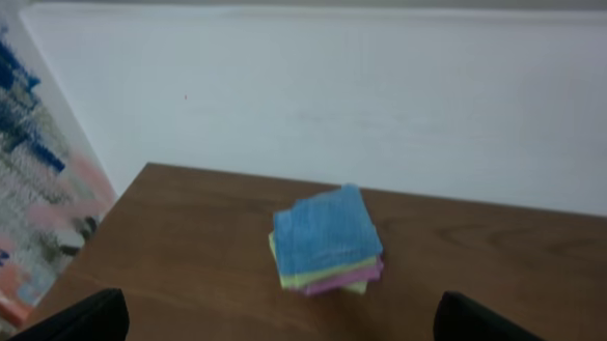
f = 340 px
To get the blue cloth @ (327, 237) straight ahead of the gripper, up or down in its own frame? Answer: Down.
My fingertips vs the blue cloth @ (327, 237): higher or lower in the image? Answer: Lower.
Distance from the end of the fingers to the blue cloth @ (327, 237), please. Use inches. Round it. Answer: 18 in.
